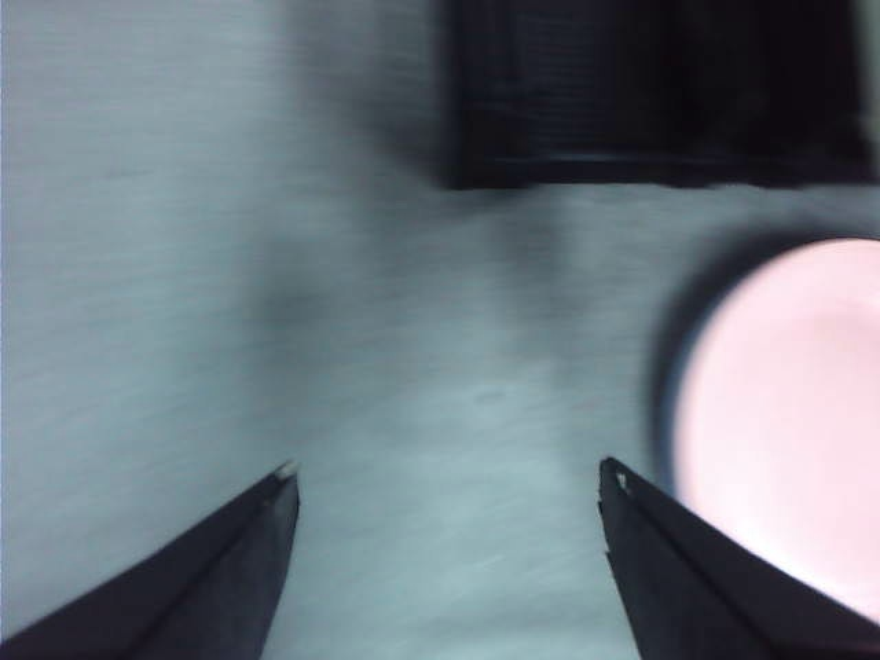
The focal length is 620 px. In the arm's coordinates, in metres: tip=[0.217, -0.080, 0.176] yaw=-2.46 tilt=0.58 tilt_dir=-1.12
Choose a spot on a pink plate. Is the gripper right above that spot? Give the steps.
Pink plate: at (784, 414)
Where the gripper would land: (400, 471)
Offset right in the image ≈ 0.181 m
Offset up in the image ≈ 0.026 m
Image right, in the arm's axes = (cos(yaw), sin(yaw)) = (cos(-2.46), sin(-2.46)) = (-0.777, -0.630)
Image up, in the arm's axes = (-sin(yaw), cos(yaw)) = (0.630, -0.777)
Move = offset right · image right + offset up · image up = 0.181 · (-0.777, -0.630) + 0.026 · (0.630, -0.777) = (-0.124, -0.134) m
Goal = tip + move = (0.217, -0.080) + (-0.124, -0.134) = (0.093, -0.214) m
Length of the move = √((-0.124)² + (-0.134)²) = 0.183 m
Lined up (within 0.02 m)? 0.183 ≥ 0.02, so no
